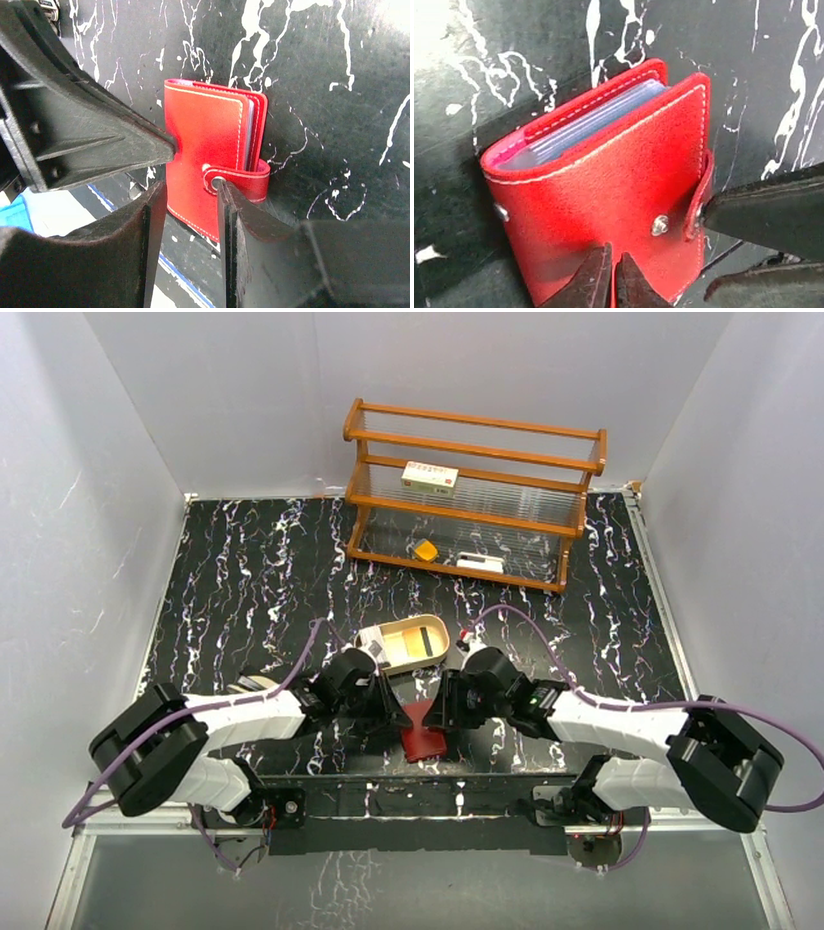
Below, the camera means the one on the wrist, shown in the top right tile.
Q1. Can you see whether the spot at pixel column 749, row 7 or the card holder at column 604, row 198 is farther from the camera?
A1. the spot at pixel column 749, row 7

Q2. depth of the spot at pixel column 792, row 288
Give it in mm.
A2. about 131 mm

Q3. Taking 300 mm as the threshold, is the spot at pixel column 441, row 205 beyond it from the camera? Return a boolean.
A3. false

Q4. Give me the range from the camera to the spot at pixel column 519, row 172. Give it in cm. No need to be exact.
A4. about 12 cm

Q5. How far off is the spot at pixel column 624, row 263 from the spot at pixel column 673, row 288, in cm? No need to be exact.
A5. about 8 cm

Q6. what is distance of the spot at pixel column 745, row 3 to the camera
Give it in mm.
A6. about 190 mm

